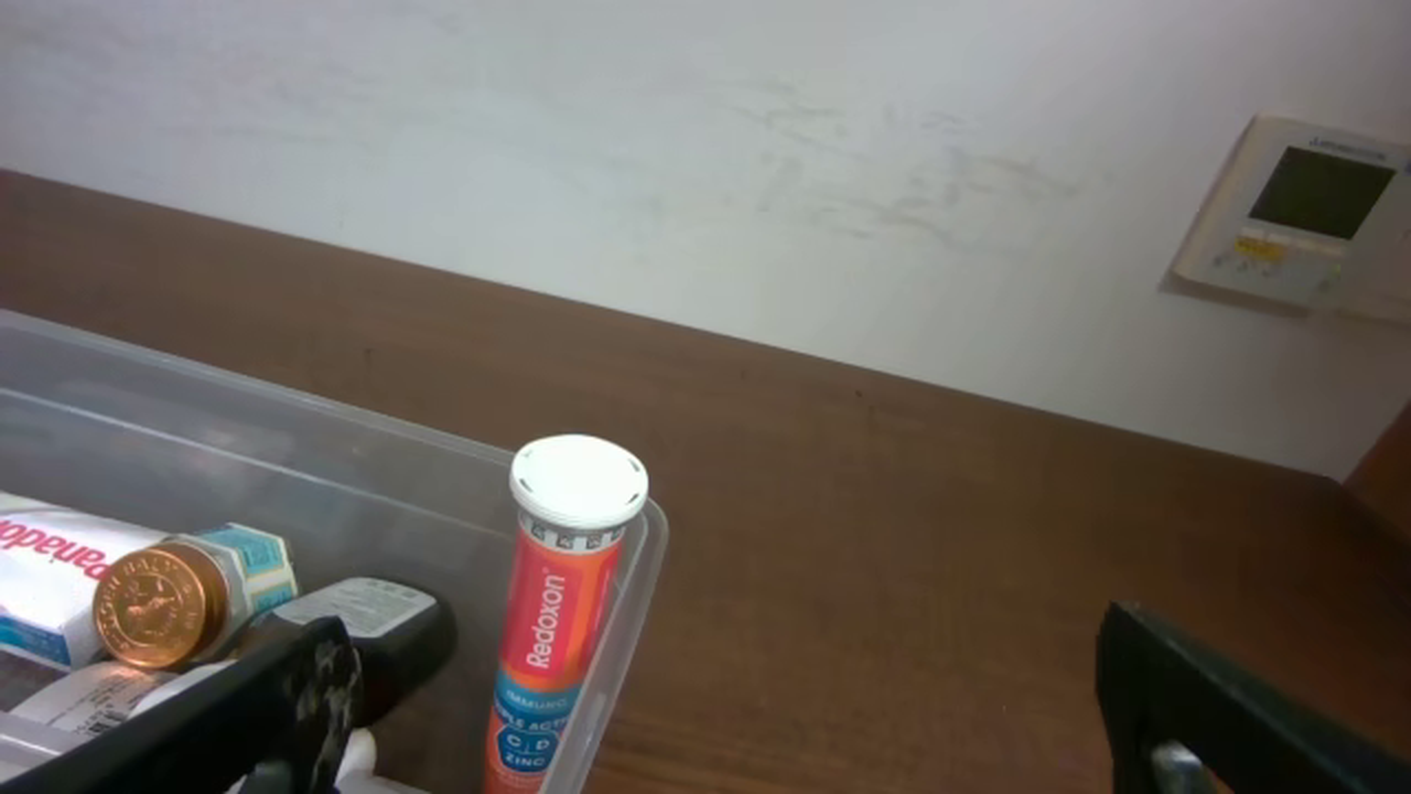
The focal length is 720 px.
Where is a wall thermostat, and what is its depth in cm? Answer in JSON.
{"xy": [1306, 212], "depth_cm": 53.4}
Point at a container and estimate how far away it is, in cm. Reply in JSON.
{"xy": [159, 442], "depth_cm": 27.1}
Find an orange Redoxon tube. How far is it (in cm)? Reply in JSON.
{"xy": [576, 475], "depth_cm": 18.0}
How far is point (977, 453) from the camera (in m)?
0.538
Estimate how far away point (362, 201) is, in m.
0.608
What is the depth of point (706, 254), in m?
0.600
